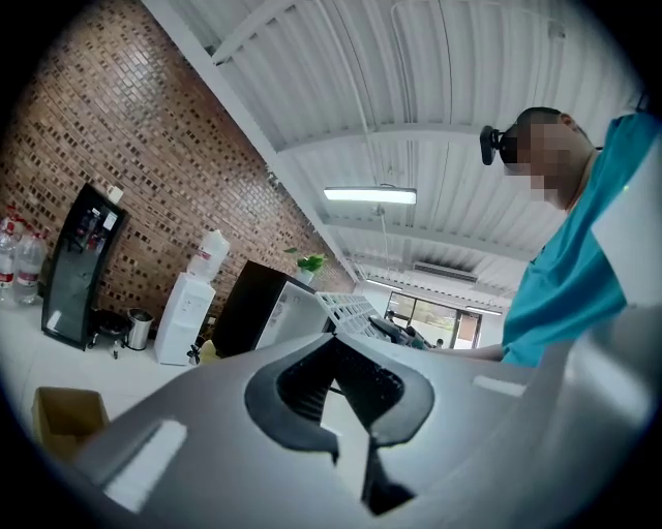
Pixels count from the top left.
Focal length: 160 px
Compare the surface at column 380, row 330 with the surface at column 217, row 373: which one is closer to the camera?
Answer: The surface at column 217, row 373.
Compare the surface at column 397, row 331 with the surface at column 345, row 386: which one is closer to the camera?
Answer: The surface at column 345, row 386.
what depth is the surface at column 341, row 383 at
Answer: Around 7 cm.
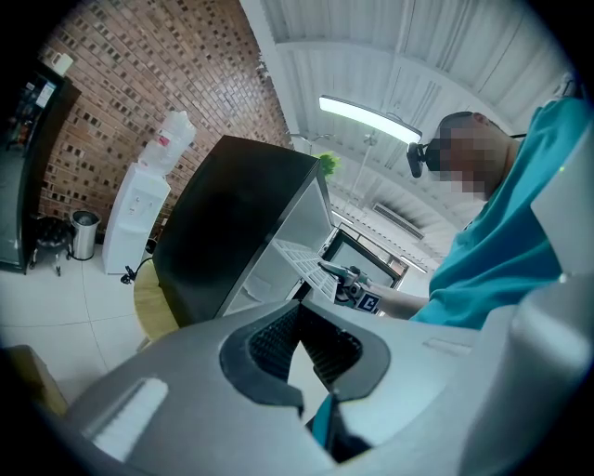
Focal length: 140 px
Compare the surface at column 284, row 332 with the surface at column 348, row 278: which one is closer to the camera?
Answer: The surface at column 284, row 332.
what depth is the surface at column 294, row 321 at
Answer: Around 7 cm.
